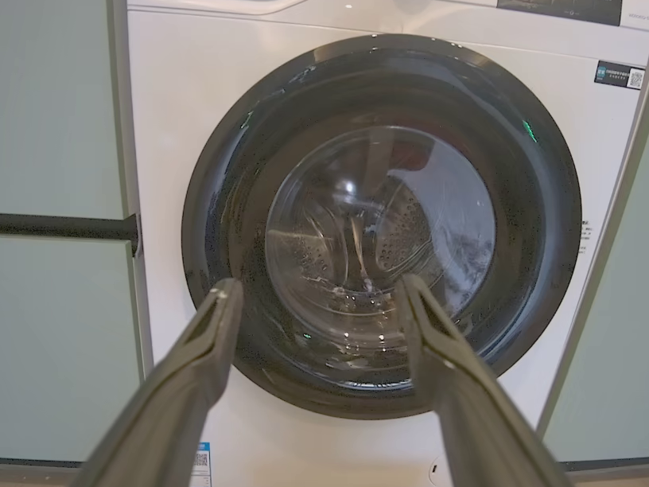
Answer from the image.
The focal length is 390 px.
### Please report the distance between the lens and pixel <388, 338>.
about 0.554 metres

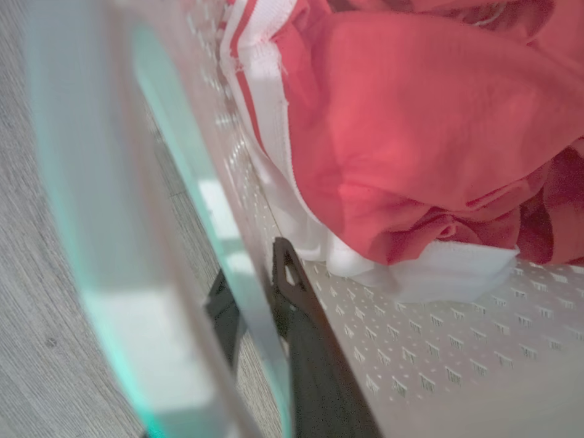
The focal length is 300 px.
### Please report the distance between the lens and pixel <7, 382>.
about 0.261 metres

